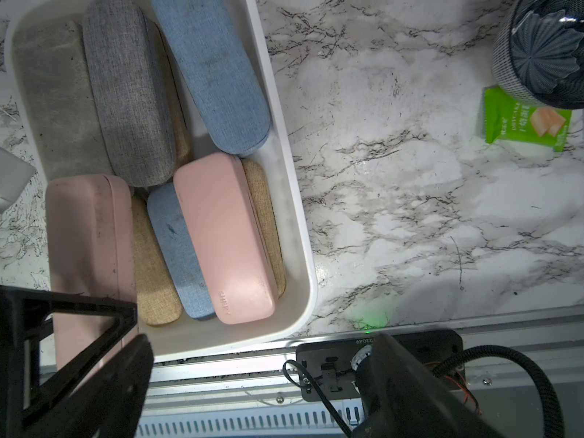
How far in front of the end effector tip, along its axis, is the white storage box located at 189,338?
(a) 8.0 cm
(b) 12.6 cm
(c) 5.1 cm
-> b
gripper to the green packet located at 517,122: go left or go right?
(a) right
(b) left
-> a
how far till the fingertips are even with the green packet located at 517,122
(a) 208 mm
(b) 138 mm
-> a
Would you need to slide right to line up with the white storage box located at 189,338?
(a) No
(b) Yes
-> a
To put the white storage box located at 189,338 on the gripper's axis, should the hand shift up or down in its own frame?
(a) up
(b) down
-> b
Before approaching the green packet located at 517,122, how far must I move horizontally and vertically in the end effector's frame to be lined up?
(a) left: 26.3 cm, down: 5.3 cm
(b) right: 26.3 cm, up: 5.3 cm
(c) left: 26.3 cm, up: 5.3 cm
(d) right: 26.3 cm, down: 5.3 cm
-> b
